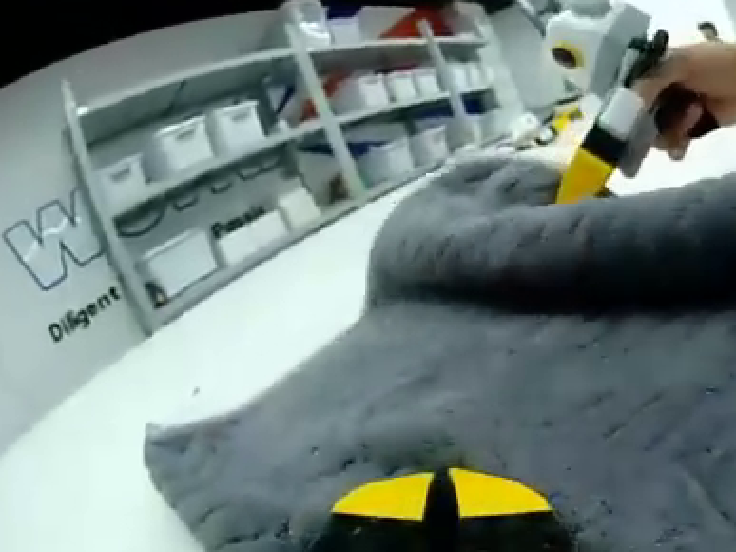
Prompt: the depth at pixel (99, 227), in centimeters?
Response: 201.9 cm

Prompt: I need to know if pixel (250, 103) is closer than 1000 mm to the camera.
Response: No

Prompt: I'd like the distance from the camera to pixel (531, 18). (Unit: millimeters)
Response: 1595 mm

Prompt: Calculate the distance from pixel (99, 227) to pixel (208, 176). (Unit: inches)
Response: 32.3 in

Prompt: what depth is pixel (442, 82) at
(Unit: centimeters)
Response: 351.9 cm

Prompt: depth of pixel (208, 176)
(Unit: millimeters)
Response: 2524 mm

